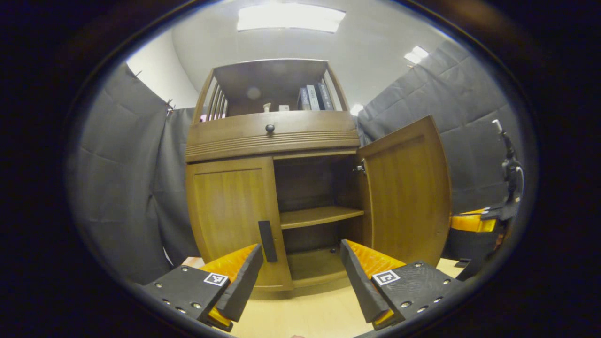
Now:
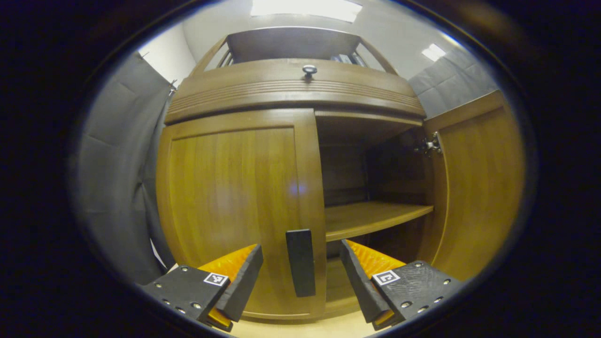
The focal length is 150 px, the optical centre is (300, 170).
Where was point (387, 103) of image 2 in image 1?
[325, 142]
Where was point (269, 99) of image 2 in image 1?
[247, 152]
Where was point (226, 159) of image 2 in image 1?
[228, 187]
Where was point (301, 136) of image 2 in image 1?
[265, 174]
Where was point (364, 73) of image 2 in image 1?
[313, 119]
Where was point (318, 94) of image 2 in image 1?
[276, 145]
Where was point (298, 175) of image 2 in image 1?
[265, 194]
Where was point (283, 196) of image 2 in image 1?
[258, 205]
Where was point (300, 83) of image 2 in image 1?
[265, 138]
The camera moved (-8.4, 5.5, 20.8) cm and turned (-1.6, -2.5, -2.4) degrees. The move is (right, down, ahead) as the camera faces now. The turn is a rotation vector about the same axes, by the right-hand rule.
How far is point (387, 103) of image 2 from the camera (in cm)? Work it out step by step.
Match in image 1: (325, 142)
Lens distortion: too large to triangulate
Estimated depth ≈ 25.3 cm
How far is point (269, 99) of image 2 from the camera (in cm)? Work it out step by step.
Match in image 1: (247, 152)
Lens distortion: too large to triangulate
Estimated depth ≈ 22.6 cm
